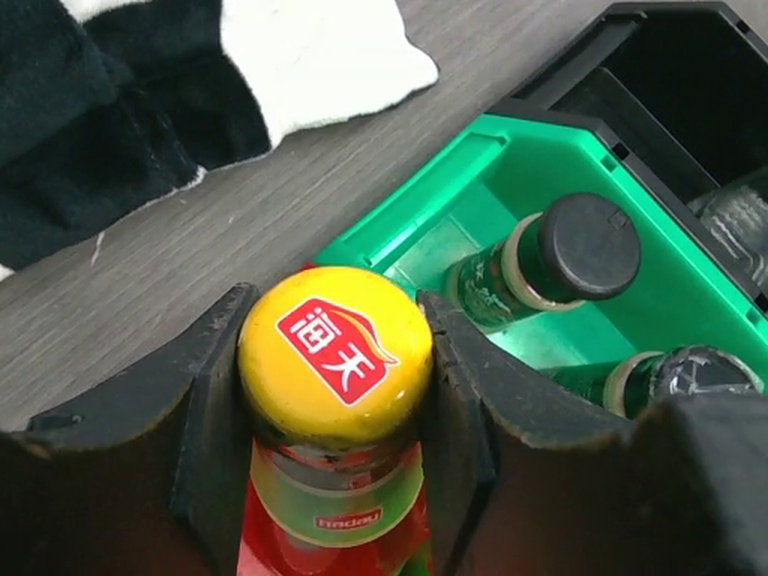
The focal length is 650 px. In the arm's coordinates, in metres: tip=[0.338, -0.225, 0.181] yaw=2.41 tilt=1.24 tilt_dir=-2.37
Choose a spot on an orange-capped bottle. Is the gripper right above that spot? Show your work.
Orange-capped bottle: pixel (333, 336)
Where the gripper would land: (333, 297)
Gap right in the picture: about -0.008 m
Gap up in the picture: about -0.017 m
Picture right, in the arm's axes = (cos(yaw), sin(yaw)) = (cos(2.41), sin(2.41)) = (-0.744, 0.668)
Picture up, in the arm's axes = (-sin(yaw), cos(yaw)) = (-0.668, -0.744)
Move = gap right * picture right + gap up * picture up = -0.008 * (-0.744, 0.668) + (-0.017) * (-0.668, -0.744) = (0.017, 0.007) m
Goal = tip + move = (0.338, -0.225) + (0.017, 0.007) = (0.355, -0.218) m
Length of the move = sqrt(0.017^2 + 0.007^2) = 0.018 m
Lined up (within 0.02 m)? 0.018 < 0.02, so yes
